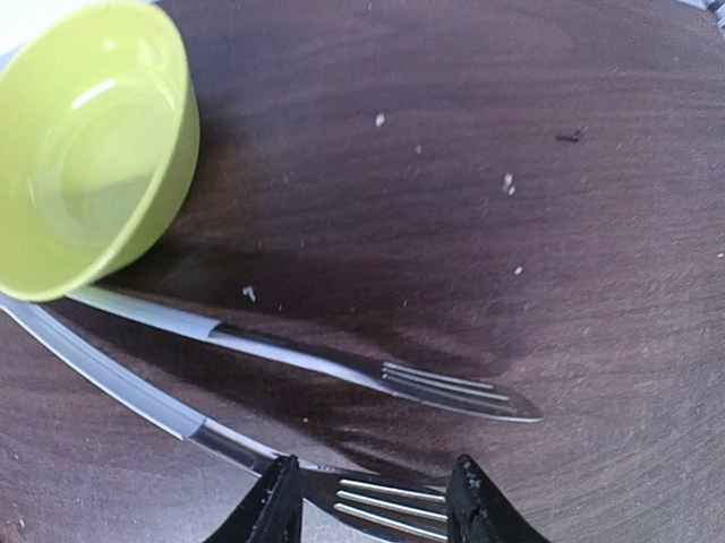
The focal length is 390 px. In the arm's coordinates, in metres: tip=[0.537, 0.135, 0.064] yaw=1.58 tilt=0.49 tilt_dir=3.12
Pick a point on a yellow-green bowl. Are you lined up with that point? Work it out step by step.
Yellow-green bowl: at (99, 112)
Going straight down, the gripper lands at: (372, 418)
Error right in the image ≈ -0.119 m
Error up in the image ≈ 0.128 m
Image right, in the arm's axes = (cos(yaw), sin(yaw)) = (cos(1.58), sin(1.58)) = (-0.009, 1.000)
Image up, in the arm's axes = (-sin(yaw), cos(yaw)) = (-1.000, -0.009)
Move = error right × image right + error up × image up = -0.119 × (-0.009, 1.000) + 0.128 × (-1.000, -0.009) = (-0.127, -0.120) m
New position = tip + move = (0.537, 0.135) + (-0.127, -0.120) = (0.410, 0.015) m
Length of the move = √((-0.127)² + (-0.120)²) = 0.175 m
Lined up (within 0.02 m)? 0.175 ≥ 0.02, so no
